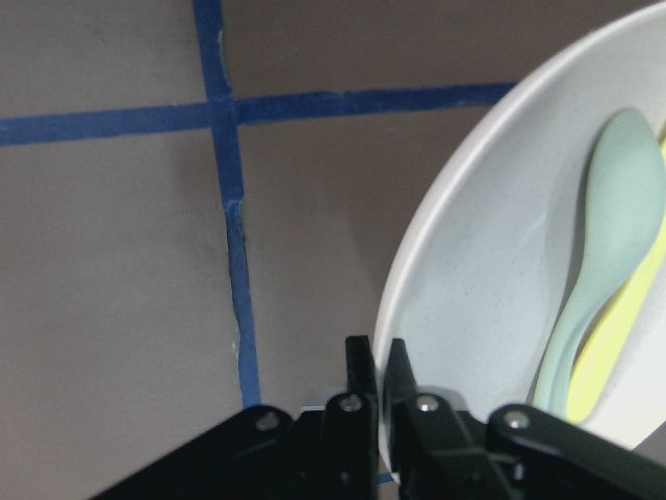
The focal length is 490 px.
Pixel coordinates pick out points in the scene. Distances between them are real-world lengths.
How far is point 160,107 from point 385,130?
0.093m

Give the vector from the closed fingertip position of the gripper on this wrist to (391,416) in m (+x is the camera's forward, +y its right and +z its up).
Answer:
(-0.035, 0.001, -0.004)

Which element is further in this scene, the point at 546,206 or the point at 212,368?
the point at 212,368

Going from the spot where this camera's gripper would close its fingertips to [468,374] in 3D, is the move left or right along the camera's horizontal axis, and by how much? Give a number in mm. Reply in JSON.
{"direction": "right", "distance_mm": 39}

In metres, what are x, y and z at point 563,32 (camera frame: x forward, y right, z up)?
(0.214, 0.098, 0.095)

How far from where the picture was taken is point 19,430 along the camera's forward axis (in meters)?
0.235

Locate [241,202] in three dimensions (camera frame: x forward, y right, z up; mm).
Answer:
(212, -43, 20)

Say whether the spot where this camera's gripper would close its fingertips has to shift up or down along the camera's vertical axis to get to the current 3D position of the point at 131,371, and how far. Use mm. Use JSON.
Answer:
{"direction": "down", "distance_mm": 21}

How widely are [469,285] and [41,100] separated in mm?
169

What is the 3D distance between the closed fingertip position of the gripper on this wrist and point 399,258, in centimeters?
4.0

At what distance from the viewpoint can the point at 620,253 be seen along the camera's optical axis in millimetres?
181

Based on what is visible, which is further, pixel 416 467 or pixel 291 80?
pixel 291 80

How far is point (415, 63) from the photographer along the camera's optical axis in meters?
0.204

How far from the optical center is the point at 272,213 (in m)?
0.218

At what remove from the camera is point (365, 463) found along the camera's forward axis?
90 mm

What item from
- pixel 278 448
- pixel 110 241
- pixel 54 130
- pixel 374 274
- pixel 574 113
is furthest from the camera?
pixel 374 274

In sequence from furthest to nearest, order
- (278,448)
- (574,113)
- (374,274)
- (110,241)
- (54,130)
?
(374,274)
(110,241)
(54,130)
(574,113)
(278,448)

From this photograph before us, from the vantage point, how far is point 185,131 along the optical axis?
0.636 feet

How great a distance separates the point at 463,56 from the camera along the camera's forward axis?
20.8 centimetres

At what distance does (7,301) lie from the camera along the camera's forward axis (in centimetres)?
20.6

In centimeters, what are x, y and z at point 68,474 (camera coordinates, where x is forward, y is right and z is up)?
(25.4, -14.3, -11.8)

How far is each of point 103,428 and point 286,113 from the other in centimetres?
18.3

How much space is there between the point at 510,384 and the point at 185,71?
0.181m

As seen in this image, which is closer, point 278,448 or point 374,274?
point 278,448

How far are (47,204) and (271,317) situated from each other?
0.355 feet

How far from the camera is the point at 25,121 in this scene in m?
0.178

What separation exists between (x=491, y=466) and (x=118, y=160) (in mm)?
174
